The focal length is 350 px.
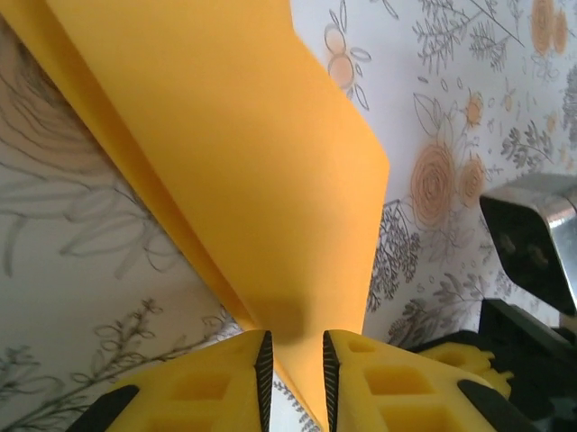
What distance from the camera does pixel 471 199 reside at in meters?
0.195

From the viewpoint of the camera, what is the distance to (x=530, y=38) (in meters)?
0.227

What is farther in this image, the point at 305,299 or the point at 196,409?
the point at 305,299

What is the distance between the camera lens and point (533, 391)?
11.3 cm

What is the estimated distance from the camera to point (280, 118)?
0.331ft

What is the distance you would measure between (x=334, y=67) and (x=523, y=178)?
8.4 cm

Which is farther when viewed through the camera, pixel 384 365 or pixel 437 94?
pixel 437 94

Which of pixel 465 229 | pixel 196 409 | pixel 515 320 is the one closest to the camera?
pixel 196 409

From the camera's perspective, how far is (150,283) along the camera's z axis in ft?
0.281

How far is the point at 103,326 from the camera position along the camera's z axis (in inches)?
3.15

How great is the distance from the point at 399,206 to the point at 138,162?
0.355 ft

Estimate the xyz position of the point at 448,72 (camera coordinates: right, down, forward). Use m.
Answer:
(0.075, -0.069, 0.165)

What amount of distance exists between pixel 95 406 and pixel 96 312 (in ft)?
0.083

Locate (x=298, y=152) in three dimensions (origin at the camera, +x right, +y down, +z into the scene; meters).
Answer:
(0.002, -0.019, 0.106)

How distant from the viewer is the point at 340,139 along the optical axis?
0.118 metres

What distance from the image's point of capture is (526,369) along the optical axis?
4.82 inches

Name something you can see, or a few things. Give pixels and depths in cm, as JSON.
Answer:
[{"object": "sheet", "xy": [252, 162], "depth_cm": 9.7}]

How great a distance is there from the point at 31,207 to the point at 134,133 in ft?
0.083
